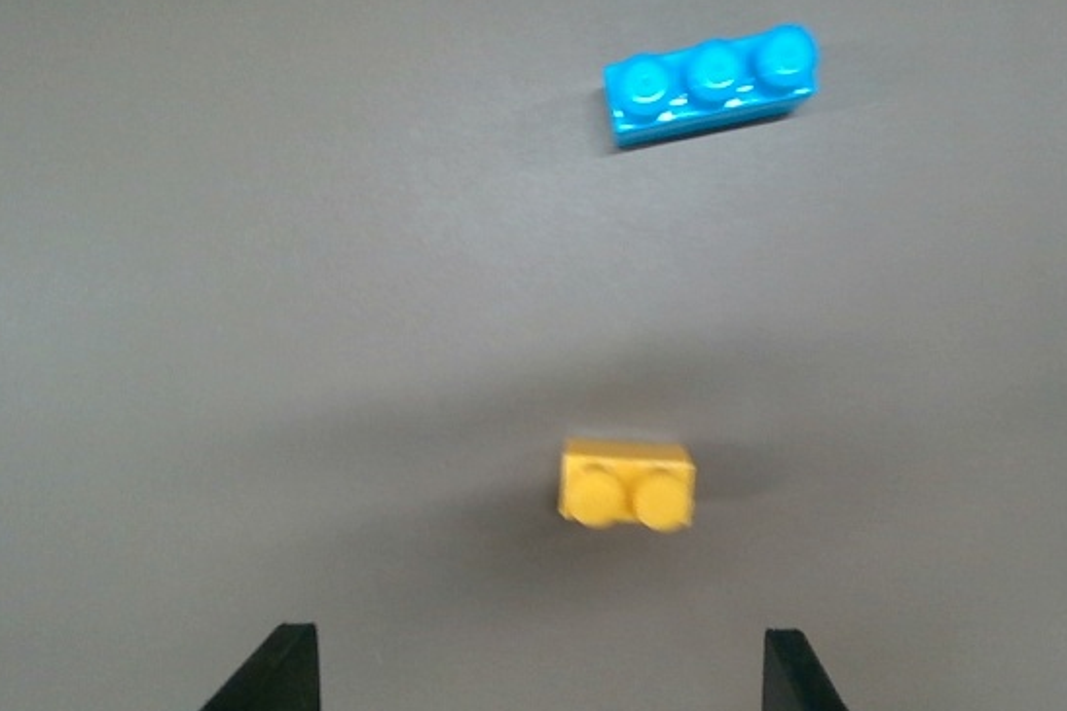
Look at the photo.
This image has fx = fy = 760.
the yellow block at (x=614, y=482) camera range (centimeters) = 35.4
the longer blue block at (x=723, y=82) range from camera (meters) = 0.329
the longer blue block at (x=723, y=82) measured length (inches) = 3.7
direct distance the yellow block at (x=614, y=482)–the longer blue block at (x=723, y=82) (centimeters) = 18.6
